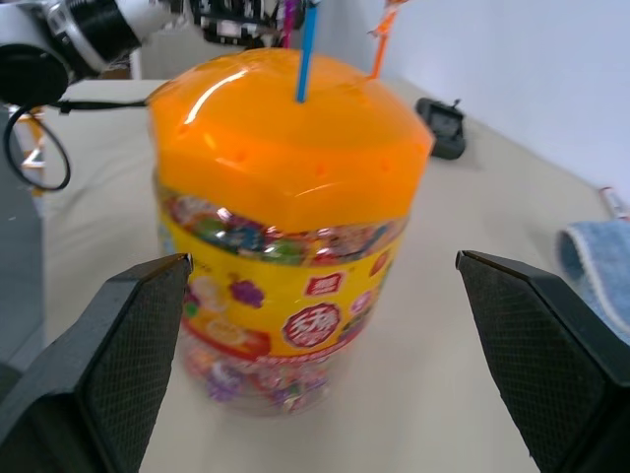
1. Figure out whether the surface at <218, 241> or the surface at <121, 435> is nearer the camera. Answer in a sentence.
The surface at <121, 435> is nearer the lens.
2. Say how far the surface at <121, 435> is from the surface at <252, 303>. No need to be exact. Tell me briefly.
roughly 4 in
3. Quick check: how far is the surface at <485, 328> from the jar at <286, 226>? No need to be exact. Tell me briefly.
Approximately 3 in.
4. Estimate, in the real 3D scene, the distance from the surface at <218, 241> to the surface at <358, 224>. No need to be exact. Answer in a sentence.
I get 2 in.
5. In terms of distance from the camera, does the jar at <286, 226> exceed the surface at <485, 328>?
Yes
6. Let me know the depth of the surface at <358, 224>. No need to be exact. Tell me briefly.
Approximately 6 in.
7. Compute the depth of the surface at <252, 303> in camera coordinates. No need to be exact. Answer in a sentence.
It's about 7 in away.
